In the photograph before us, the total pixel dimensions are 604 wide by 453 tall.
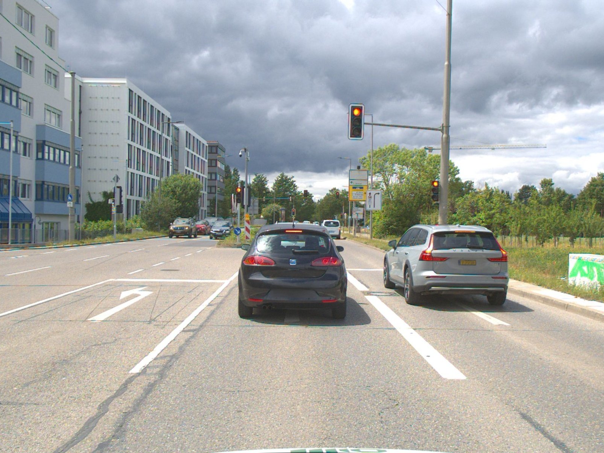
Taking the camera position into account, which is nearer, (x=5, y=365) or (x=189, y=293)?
(x=5, y=365)

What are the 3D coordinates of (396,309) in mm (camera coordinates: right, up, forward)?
(1686, -1405, 10859)

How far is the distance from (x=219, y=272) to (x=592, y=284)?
1009cm

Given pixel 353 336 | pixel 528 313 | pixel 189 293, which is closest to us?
pixel 353 336

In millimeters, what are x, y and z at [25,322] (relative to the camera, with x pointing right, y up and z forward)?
(-4083, -1346, 9027)

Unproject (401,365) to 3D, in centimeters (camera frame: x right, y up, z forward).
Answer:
(107, -142, 654)

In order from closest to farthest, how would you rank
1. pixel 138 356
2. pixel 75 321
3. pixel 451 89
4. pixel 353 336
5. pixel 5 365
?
pixel 5 365, pixel 138 356, pixel 353 336, pixel 75 321, pixel 451 89

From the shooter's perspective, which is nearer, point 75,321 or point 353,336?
point 353,336

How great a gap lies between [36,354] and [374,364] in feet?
12.5

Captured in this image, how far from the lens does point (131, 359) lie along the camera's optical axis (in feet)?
22.2

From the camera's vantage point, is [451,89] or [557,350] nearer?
[557,350]

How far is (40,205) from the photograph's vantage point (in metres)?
57.8

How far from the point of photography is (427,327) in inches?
353

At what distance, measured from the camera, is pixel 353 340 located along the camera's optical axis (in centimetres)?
793

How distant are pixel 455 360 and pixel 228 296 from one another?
633 cm

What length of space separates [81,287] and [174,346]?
24.2 feet

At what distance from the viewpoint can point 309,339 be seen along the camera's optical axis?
8081 mm

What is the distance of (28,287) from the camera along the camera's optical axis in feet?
45.3

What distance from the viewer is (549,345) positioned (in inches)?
304

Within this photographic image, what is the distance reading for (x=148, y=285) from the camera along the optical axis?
14.2m

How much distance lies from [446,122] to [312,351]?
2010 centimetres

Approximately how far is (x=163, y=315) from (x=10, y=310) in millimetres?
2623

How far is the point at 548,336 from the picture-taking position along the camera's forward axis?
27.4 ft
